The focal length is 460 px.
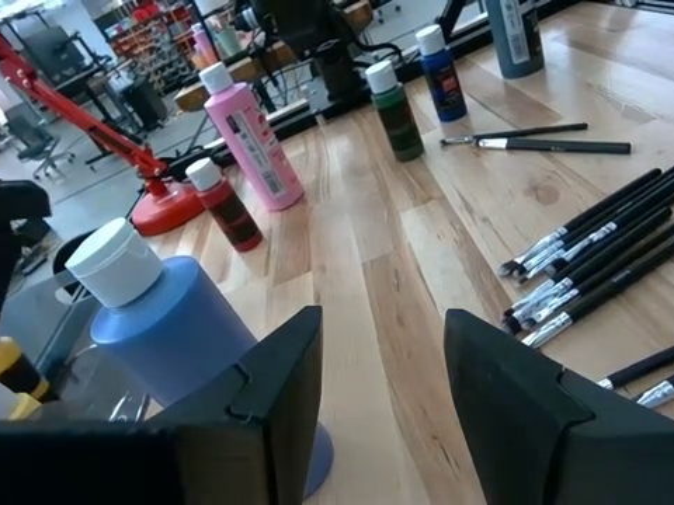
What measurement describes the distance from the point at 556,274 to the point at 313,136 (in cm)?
47.7

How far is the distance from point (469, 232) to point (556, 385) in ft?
0.962

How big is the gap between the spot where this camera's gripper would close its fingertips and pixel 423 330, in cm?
19.1

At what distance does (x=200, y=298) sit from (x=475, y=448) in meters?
0.124

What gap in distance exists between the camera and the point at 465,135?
18.77 inches

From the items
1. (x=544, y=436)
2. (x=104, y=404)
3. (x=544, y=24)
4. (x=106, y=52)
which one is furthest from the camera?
(x=106, y=52)

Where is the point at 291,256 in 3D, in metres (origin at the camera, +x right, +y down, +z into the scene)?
(-0.043, 0.003, 0.436)

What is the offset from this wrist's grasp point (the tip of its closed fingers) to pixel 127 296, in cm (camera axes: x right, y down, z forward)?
(-9.0, -0.4, 6.0)

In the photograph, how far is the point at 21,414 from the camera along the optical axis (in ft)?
0.872

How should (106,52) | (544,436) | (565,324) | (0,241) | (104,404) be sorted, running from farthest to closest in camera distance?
(106,52) > (104,404) > (0,241) > (565,324) > (544,436)

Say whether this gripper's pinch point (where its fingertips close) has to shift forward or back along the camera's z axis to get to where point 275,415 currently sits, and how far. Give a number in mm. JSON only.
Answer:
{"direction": "back", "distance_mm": 48}

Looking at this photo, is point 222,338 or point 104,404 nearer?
point 222,338

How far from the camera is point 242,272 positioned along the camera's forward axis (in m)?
0.453

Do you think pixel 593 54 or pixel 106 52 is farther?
pixel 106 52

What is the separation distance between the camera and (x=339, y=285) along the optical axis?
368 mm

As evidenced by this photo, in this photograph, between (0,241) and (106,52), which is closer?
(0,241)

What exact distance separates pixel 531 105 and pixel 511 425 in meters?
0.468

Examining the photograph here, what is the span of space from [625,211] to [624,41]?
321 millimetres

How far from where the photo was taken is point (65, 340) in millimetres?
478

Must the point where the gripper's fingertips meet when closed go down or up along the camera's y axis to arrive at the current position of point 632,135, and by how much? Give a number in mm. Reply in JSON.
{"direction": "up", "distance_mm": 114}

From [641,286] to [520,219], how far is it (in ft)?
0.343

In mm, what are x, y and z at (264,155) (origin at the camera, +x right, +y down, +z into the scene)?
(-76, -104, 487)

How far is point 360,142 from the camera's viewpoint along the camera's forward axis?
1.923 ft

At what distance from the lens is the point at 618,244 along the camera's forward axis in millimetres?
268

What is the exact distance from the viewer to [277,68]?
1620 mm

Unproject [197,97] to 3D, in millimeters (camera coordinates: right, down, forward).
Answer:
(-512, -569, 1683)

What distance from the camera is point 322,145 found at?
0.638 meters
